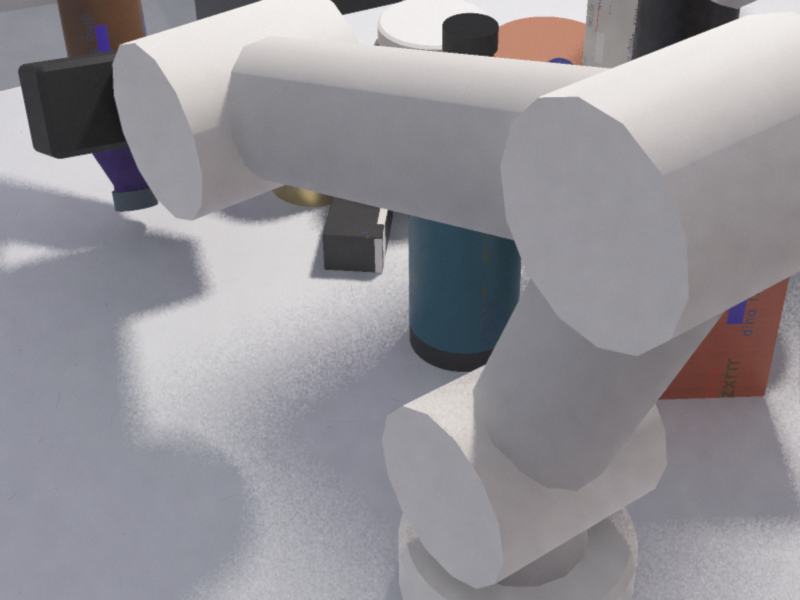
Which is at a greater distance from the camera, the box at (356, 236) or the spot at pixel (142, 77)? the box at (356, 236)
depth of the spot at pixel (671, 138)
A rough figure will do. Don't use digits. sixteen inches
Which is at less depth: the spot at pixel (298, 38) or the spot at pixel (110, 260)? the spot at pixel (298, 38)
